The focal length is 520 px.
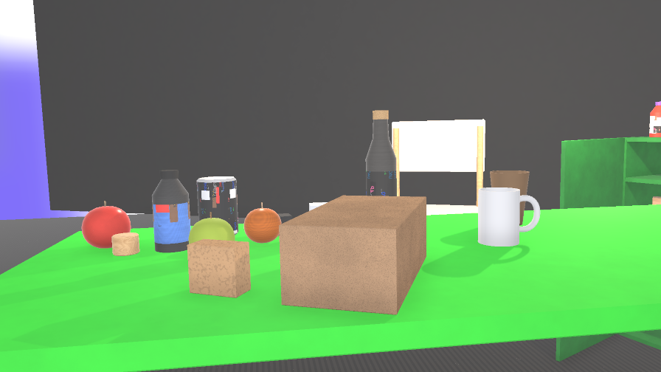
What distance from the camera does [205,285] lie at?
629 millimetres

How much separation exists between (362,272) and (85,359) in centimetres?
28.2

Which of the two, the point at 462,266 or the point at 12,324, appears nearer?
the point at 12,324

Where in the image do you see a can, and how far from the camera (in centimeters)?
[218, 199], 95.5 centimeters

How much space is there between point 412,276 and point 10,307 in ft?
1.57

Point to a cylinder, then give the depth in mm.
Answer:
[125,243], 838 mm

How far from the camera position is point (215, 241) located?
645 mm

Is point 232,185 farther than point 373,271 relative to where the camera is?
Yes

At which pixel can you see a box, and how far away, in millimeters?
(353, 253), 554 millimeters

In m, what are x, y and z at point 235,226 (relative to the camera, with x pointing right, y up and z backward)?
(-0.181, -0.077, -0.984)

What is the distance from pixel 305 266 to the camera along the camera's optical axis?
1.879 feet

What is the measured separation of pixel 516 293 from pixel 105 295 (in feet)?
1.63

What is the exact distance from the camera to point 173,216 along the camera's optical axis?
2.798 feet

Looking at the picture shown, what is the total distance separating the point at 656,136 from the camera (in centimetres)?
190.0

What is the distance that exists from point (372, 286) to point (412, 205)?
0.584 feet

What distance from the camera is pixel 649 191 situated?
2020 mm

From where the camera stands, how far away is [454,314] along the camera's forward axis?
54.7 cm

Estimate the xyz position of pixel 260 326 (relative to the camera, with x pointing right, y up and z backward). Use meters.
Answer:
(-0.071, -0.143, -0.525)

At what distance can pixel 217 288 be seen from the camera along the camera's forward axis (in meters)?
0.62
